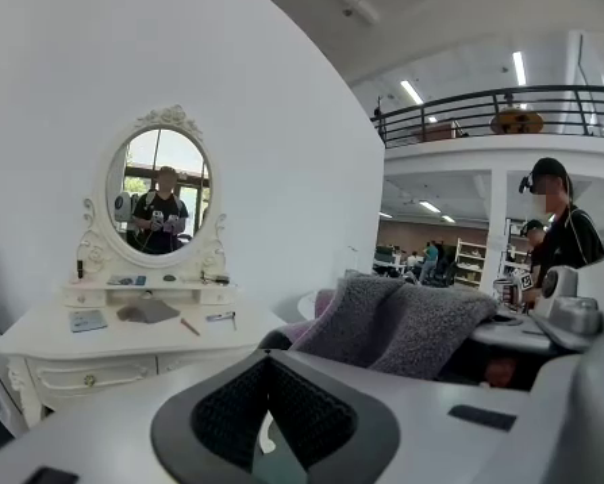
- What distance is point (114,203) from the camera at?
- 61.5 centimetres
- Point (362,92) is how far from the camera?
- 424.2 centimetres
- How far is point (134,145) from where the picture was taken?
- 63.4 centimetres
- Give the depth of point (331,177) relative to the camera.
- 136.9 centimetres
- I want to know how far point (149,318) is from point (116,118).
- 79.8 centimetres
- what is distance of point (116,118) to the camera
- 54.3 centimetres
